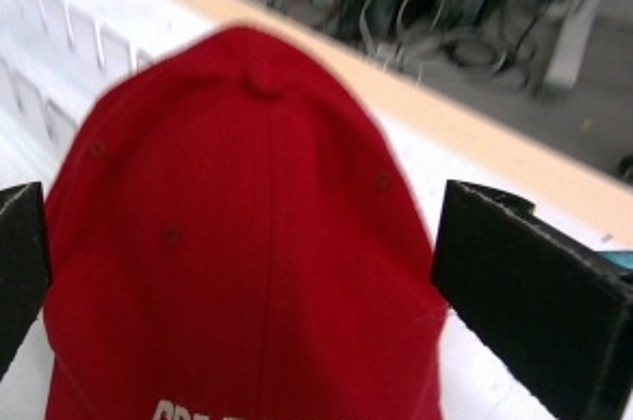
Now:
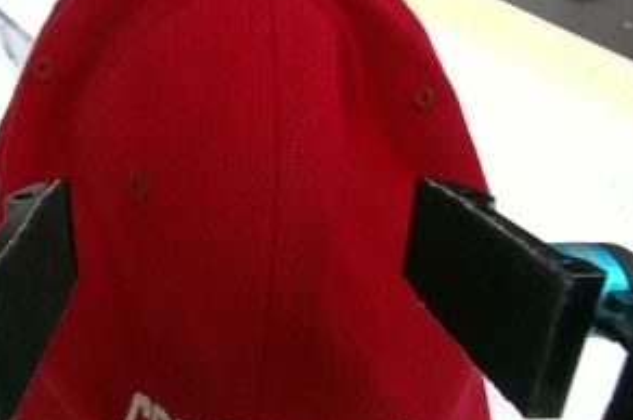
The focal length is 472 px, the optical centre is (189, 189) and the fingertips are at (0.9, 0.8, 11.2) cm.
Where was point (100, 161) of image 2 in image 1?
[143, 220]
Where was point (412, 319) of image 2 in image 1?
[374, 350]
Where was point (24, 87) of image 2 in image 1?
[81, 162]
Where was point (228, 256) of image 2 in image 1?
[237, 290]
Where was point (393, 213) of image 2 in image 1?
[359, 265]
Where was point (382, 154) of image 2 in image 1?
[350, 225]
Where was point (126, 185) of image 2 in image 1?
[163, 234]
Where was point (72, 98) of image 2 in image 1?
[121, 174]
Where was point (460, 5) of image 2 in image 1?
[422, 108]
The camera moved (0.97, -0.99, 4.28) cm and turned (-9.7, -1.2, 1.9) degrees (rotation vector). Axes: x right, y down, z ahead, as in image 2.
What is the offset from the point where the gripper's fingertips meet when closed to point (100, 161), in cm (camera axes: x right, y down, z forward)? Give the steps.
Match in image 1: (143, 220)
Lens distortion: small
Without the rotation = (143, 220) rotated by (9.7, 1.2, -1.9) degrees = (153, 141)
Parallax in x = 153 - 100 = 53 px
Pixels from centre = 153 - 189 = -36 px
Depth = (focal length * move right - pixels from centre * move ahead) / parallax = (472 * 0.97 - (-36) * 4.28) / 53 = (457.84 - (-154.08)) / 53 = 611.92 / 53 = 11.5 cm
Right of the camera = (x - centre x) * depth / focal length = (100 - 189) * 11.5 / 472 = -2.2 cm
Down from the camera = (y - centre y) * depth / focal length = (161 - 189) * 11.5 / 472 = -0.7 cm
From the fingertips = (right, down, depth) - fingertips = (-2.2, -0.7, 11.5) - (0.9, 0.8, 11.2) = (-3.1, -1.5, 0.3) cm
Would the fingertips close on that exact spot? maybe
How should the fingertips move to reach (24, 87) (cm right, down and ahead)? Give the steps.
Match in image 1: (81, 162)
Lens distortion: small
Without the rotation = (81, 162) rotated by (9.7, 1.2, -1.9) degrees = (87, 84)
Parallax in x = 87 - 24 = 63 px
Pixels from centre = 87 - 189 = -102 px
Depth = (focal length * move right - pixels from centre * move ahead) / parallax = (472 * 0.97 - (-102) * 4.28) / 63 = (457.84 - (-436.56)) / 63 = 894.4 / 63 = 14.2 cm
Right of the camera = (x - centre x) * depth / focal length = (24 - 189) * 14.2 / 472 = -5.0 cm
Down from the camera = (y - centre y) * depth / focal length = (87 - 189) * 14.2 / 472 = -3.1 cm
From the fingertips = (right, down, depth) - fingertips = (-5.0, -3.1, 14.2) - (0.9, 0.8, 11.2) = (-5.9, -3.9, 3.0) cm
Would the fingertips close on that exact spot? no
